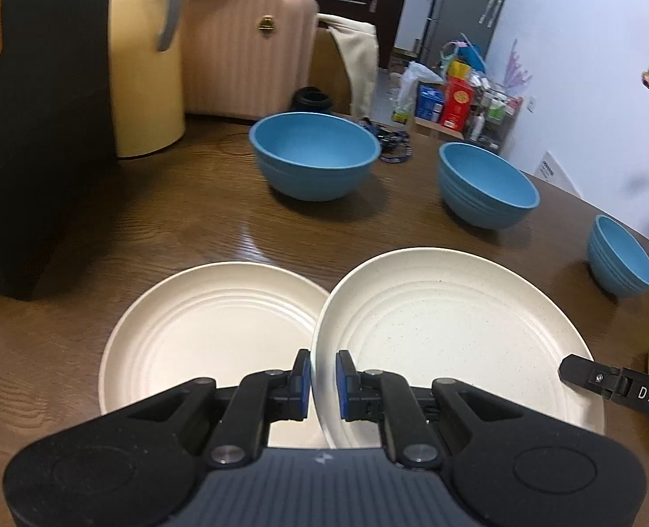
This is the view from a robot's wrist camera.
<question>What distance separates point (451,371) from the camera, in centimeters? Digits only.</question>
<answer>18.2</answer>
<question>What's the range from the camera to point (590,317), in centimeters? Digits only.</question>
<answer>33.5</answer>
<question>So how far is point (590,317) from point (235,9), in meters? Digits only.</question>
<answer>0.665</answer>
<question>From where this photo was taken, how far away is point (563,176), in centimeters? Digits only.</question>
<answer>112.4</answer>
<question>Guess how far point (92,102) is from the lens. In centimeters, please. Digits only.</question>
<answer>28.7</answer>
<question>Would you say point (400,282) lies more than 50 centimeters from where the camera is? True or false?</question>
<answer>False</answer>
